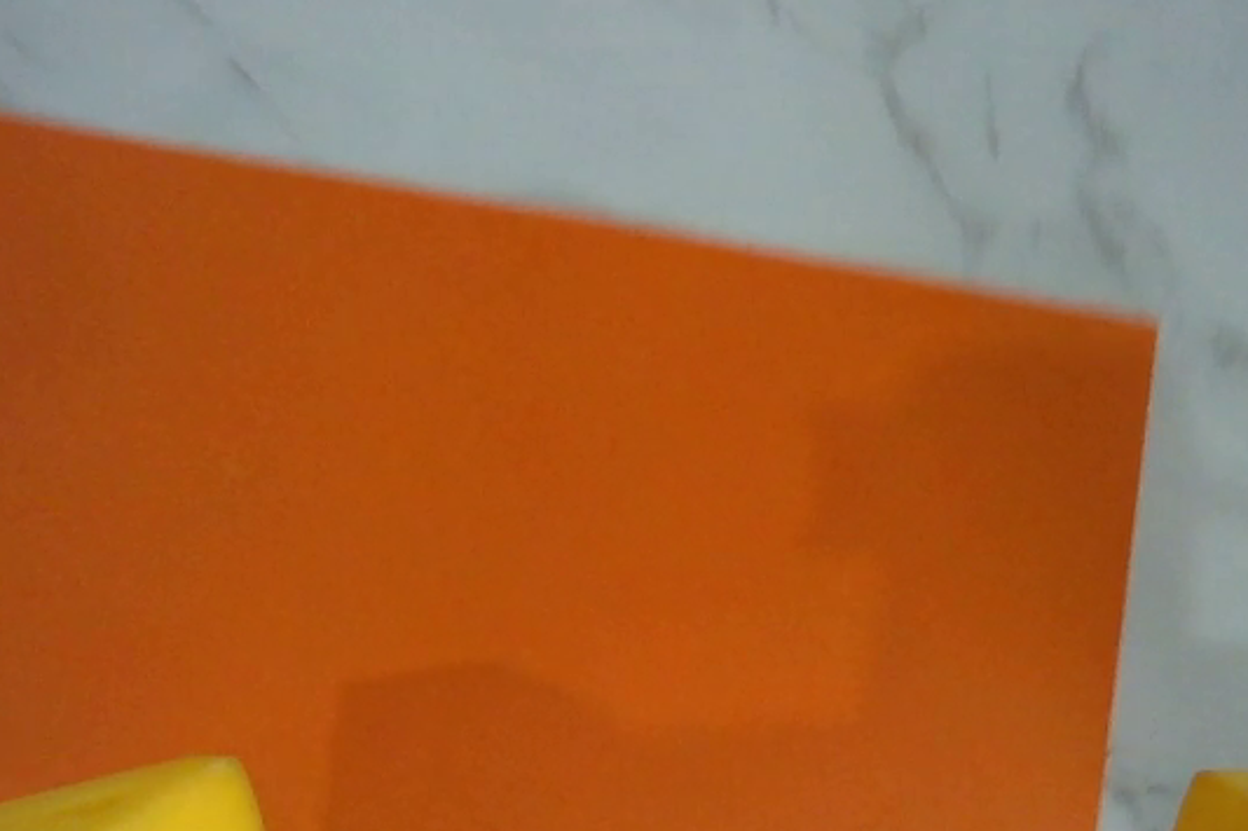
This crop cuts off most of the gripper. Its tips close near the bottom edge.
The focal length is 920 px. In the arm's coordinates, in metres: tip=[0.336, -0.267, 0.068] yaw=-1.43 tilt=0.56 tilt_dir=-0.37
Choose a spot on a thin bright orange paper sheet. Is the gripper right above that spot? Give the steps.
Thin bright orange paper sheet: at (633, 598)
Going straight down, the gripper lands at: (620, 707)
Offset right in the image ≈ 0.002 m
Offset up in the image ≈ 0.018 m
Image right, in the arm's axes = (cos(yaw), sin(yaw)) = (cos(-1.43), sin(-1.43)) = (0.140, -0.990)
Image up, in the arm's axes = (-sin(yaw), cos(yaw)) = (0.990, 0.140)
Move = offset right * image right + offset up * image up = 0.002 * (0.140, -0.990) + 0.018 * (0.990, 0.140) = (0.018, 0.001) m
Target = tip + move = (0.336, -0.267) + (0.018, 0.001) = (0.354, -0.266) m
Distance to move = sqrt(0.018^2 + 0.001^2) = 0.018 m
Lined up (within 0.02 m)? 0.018 < 0.02, so yes
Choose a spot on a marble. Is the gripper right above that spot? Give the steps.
Marble: at (1216, 153)
Going straight down, the gripper lands at: (620, 707)
Offset right in the image ≈ 0.108 m
Offset up in the image ≈ 0.097 m
Image right, in the arm's axes = (cos(yaw), sin(yaw)) = (cos(-1.43), sin(-1.43)) = (0.140, -0.990)
Image up, in the arm's axes = (-sin(yaw), cos(yaw)) = (0.990, 0.140)
Move = offset right * image right + offset up * image up = 0.108 * (0.140, -0.990) + 0.097 * (0.990, 0.140) = (0.111, -0.093) m
Target = tip + move = (0.336, -0.267) + (0.111, -0.093) = (0.447, -0.360) m
Distance to move = sqrt(0.111^2 + (-0.093)^2) = 0.145 m
Lined up (within 0.02 m)? 0.145 >= 0.02, so no
